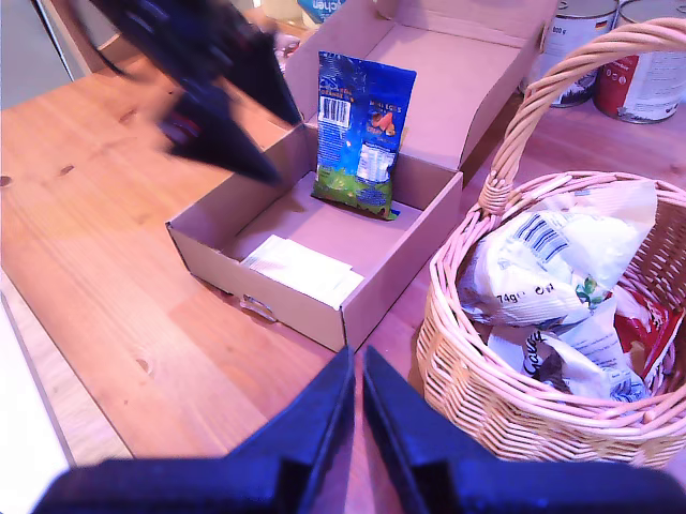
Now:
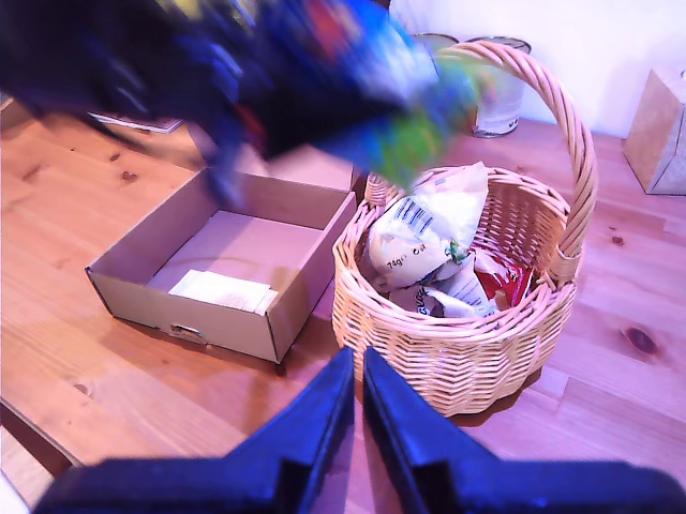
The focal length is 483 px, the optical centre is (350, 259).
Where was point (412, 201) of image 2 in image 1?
[542, 220]
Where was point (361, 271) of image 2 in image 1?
[461, 293]
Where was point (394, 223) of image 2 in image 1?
[514, 244]
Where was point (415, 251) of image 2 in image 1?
[538, 290]
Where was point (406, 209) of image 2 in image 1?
[532, 228]
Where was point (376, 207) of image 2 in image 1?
[492, 215]
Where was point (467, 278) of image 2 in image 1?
[603, 332]
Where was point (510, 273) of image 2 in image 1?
[654, 319]
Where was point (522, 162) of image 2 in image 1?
[677, 160]
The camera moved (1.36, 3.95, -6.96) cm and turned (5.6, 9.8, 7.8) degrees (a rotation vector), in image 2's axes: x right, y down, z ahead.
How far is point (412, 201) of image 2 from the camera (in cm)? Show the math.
Match in image 1: (542, 220)
Lens distortion: small
With the camera's turn undone = (542, 220) rotated by (-5.6, -9.8, -7.8) degrees = (448, 249)
Disparity in y = 249 - 201 = 48 px
Pixels from centre = 249 - 259 = -10 px
Depth = (focal length * move down - pixels from centre * move ahead) / disparity = (483 * 3.95 - (-10) * (-6.96)) / 48 = (1907.85 - 69.6) / 48 = 1838.25 / 48 = 38.3 cm
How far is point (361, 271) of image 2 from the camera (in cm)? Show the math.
Match in image 1: (461, 293)
Lens distortion: small
With the camera's turn undone = (461, 293) rotated by (-5.6, -9.8, -7.8) degrees = (384, 330)
Disparity in y = 330 - 271 = 59 px
Pixels from centre = 330 - 259 = 71 px
Depth = (focal length * move down - pixels from centre * move ahead) / disparity = (483 * 3.95 - 71 * (-6.96)) / 59 = (1907.85 - (-494.16)) / 59 = 2402.01 / 59 = 40.7 cm
